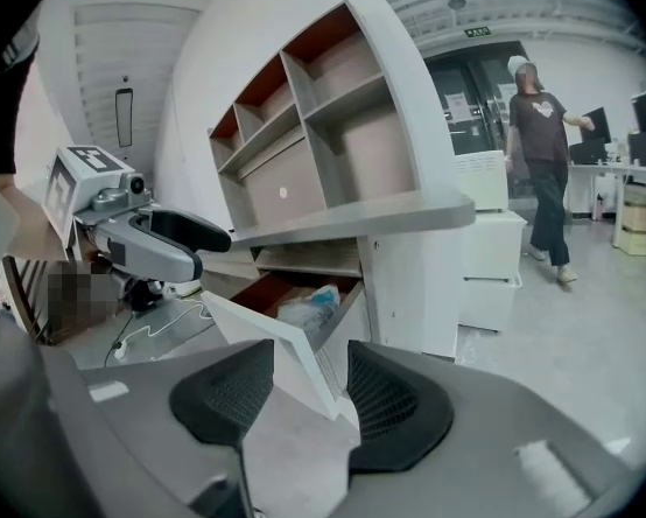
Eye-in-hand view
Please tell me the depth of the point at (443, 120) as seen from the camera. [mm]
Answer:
~328 mm
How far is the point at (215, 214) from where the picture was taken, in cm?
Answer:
~123 cm
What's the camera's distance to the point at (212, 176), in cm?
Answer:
~106 cm
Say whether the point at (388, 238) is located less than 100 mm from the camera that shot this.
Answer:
No
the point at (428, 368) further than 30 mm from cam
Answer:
Yes
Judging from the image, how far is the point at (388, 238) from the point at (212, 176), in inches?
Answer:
~53 in
